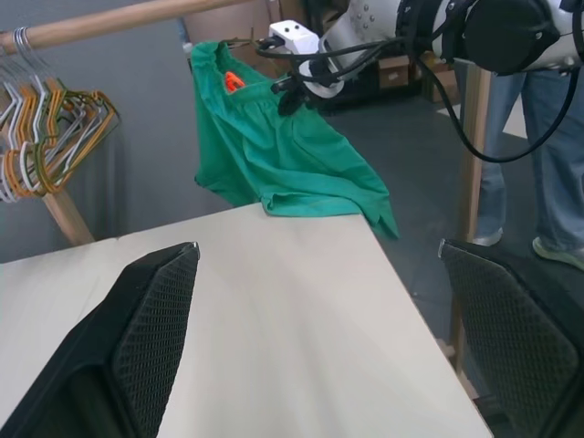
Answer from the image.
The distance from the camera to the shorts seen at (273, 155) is 0.591 m.
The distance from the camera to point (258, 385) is 0.327 m.
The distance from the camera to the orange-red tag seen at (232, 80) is 0.559 m.
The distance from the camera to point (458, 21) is 0.287 m.
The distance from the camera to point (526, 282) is 0.070 m.
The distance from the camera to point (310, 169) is 0.581 m.
